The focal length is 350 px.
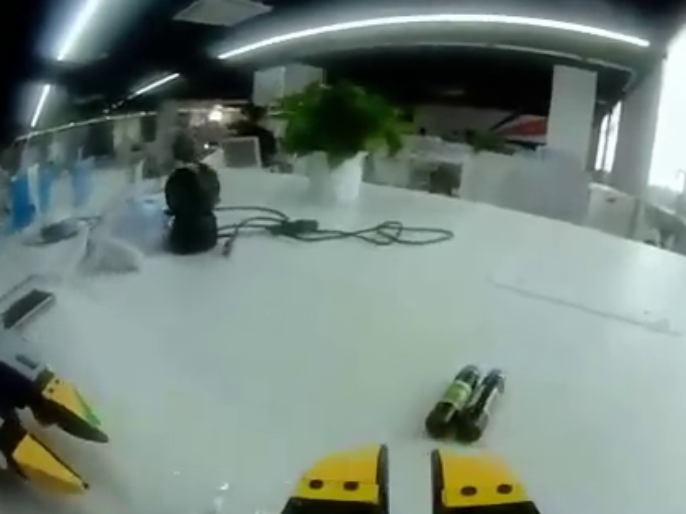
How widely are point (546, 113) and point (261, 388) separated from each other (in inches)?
208.66

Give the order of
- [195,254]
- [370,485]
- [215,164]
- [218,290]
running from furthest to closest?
[215,164] > [195,254] > [218,290] > [370,485]

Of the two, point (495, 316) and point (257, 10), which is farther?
point (257, 10)

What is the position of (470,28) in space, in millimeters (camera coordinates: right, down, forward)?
(1459, -3033, 3571)

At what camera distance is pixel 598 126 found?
3.790 metres

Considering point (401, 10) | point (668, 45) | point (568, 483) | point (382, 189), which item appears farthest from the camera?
point (401, 10)

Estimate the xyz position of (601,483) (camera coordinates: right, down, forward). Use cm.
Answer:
(15.3, 14.4, 13.5)

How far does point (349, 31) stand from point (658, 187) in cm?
436.2

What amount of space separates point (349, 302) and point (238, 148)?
3.105 metres

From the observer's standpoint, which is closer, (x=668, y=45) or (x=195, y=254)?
(x=195, y=254)

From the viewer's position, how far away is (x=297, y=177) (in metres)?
1.313

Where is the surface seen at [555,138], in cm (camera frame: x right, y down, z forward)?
(291.0, -177.0, 402.1)

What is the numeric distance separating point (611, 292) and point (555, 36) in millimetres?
4482

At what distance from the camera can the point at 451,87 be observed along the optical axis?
4.502 m

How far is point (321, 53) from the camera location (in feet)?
16.308

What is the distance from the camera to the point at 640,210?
1.735 m

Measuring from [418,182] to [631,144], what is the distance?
305.4cm

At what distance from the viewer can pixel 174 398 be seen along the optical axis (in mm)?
228

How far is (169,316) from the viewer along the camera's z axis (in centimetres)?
34.2

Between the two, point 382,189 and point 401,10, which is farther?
point 401,10

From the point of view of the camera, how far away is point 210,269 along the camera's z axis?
0.464 meters

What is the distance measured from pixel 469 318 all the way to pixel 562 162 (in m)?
1.345

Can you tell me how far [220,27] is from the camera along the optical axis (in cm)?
396.5
